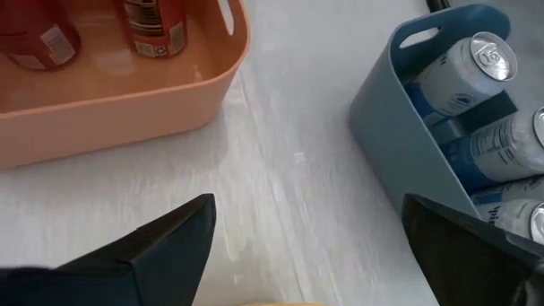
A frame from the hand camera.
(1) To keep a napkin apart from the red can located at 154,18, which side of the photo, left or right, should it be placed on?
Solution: right
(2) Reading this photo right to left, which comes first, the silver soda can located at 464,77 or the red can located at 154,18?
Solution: the silver soda can
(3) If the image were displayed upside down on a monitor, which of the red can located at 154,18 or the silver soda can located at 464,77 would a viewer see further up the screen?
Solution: the silver soda can
